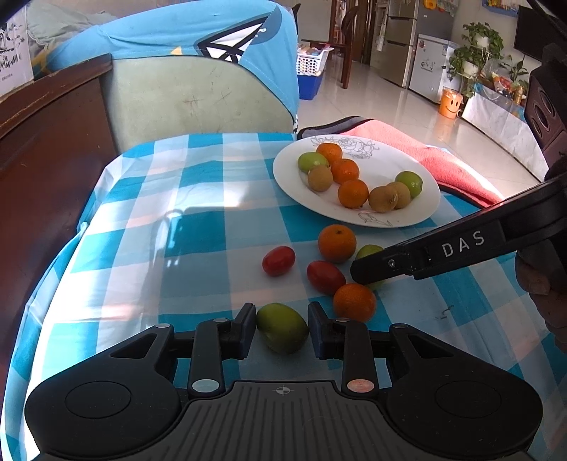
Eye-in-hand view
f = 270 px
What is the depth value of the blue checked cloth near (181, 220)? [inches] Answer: ~9.9 inches
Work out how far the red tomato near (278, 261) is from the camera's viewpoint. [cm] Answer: ~20.0 centimetres
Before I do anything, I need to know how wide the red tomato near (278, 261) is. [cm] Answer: ~2.7 centimetres
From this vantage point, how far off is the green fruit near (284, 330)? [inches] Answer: ~5.5 inches
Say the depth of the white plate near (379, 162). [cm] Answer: ~33.7 centimetres
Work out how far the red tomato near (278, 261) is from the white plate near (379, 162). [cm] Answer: ~23.0 centimetres
